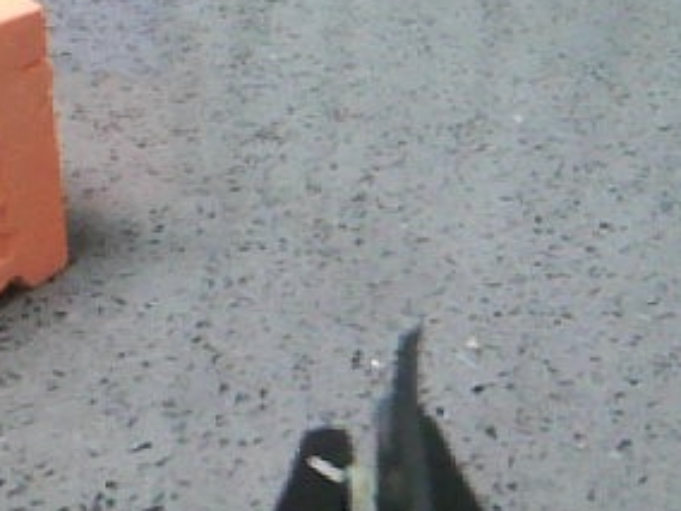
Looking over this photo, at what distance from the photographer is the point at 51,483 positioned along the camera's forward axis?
19.9 cm

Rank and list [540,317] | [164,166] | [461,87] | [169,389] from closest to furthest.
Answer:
[169,389] → [540,317] → [164,166] → [461,87]

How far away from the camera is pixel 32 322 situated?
232 mm

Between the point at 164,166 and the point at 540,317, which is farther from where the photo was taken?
the point at 164,166

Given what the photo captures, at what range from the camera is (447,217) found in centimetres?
27.0

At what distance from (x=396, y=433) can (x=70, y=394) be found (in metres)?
0.12

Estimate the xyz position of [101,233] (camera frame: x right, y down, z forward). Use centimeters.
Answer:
(-5.2, -0.5, 25.9)

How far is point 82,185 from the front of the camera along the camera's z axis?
27.4 cm

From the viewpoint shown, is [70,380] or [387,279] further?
[387,279]

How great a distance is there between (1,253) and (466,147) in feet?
0.40

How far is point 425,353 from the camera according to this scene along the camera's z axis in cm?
23.0

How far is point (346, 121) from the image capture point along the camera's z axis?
306 millimetres

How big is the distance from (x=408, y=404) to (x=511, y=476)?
0.10 meters

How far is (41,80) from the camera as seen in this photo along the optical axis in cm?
21.9

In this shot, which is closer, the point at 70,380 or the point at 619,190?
the point at 70,380

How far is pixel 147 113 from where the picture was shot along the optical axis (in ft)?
0.99

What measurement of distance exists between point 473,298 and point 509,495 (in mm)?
54

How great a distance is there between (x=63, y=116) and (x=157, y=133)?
0.083ft

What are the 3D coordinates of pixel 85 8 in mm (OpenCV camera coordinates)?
(-77, -75, 356)

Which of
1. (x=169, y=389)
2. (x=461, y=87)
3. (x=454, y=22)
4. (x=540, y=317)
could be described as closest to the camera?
(x=169, y=389)

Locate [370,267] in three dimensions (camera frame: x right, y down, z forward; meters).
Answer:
(0.006, 0.003, 0.252)

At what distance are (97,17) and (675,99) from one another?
16.9 cm

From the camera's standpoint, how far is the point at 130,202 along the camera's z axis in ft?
0.88
